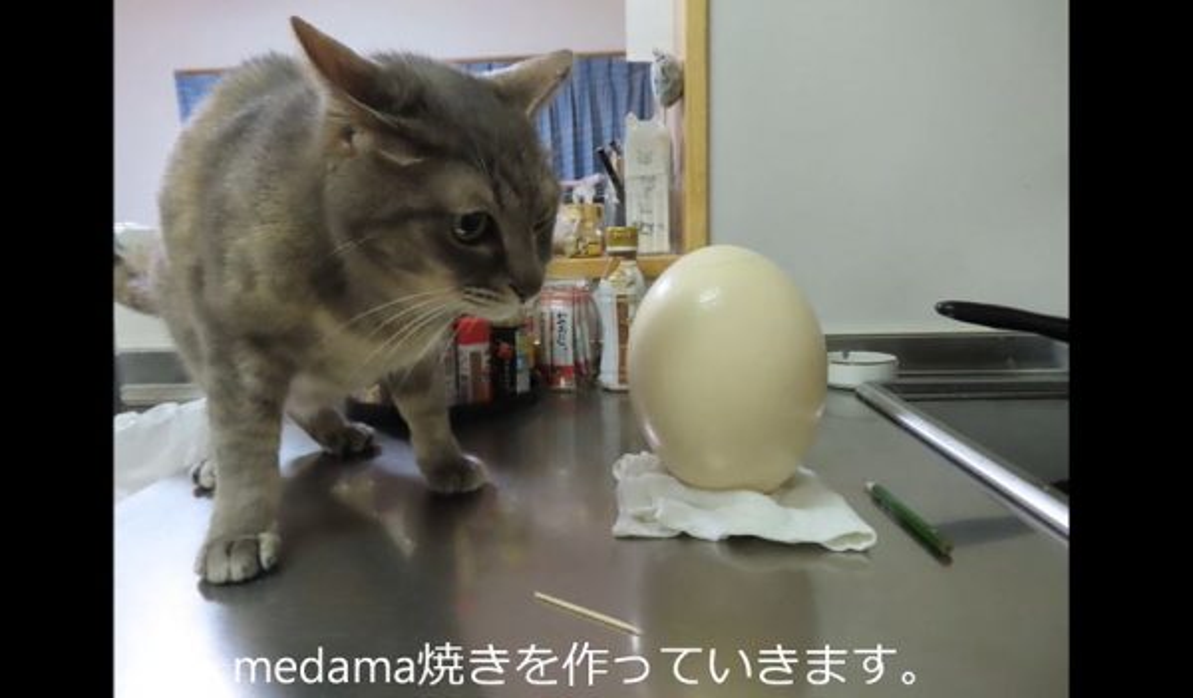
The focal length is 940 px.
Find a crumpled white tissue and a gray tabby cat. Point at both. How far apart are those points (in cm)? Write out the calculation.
Crumpled white tissue: at (732, 510), depth ~ 53.4 cm
Gray tabby cat: at (342, 257), depth ~ 53.7 cm
Gap across the image ~ 26.5 cm
Depth gap = 53.7 - 53.4 = 0.3 cm
Distance = sqrt(gap across the image**2 + depth gap**2) = sqrt(26.5**2 + 0.3**2) = 26.5 cm
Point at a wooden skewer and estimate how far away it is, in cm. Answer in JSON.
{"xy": [587, 613], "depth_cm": 45.9}
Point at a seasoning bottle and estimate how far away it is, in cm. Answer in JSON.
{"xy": [619, 305], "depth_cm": 88.1}
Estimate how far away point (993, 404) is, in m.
0.80
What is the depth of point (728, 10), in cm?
88.6
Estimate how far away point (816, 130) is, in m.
0.90
